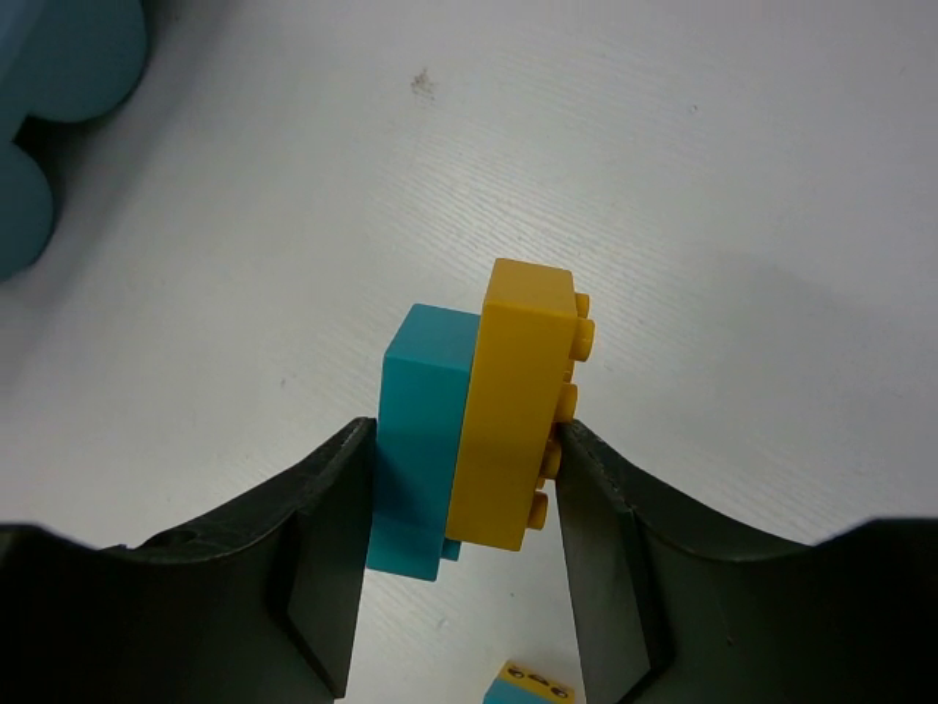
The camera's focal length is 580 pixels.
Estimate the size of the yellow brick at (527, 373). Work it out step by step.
True span ≈ 6.9 cm
Endpoints: (496, 545), (548, 267)
Apparent span = √((548 − 496)² + (545 − 267)²) = 283 px
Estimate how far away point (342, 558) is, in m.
0.105
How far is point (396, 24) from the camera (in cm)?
32.4
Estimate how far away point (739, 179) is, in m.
0.256
